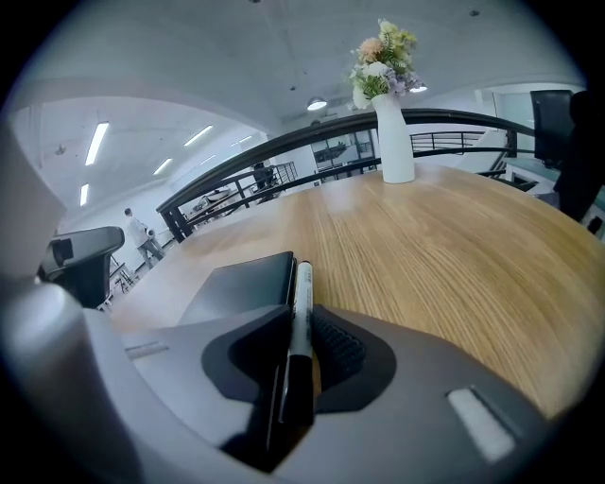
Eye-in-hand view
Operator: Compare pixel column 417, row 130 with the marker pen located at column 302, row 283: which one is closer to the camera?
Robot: marker pen located at column 302, row 283
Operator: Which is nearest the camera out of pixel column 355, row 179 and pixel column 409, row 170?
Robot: pixel column 409, row 170
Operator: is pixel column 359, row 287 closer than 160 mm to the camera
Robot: yes
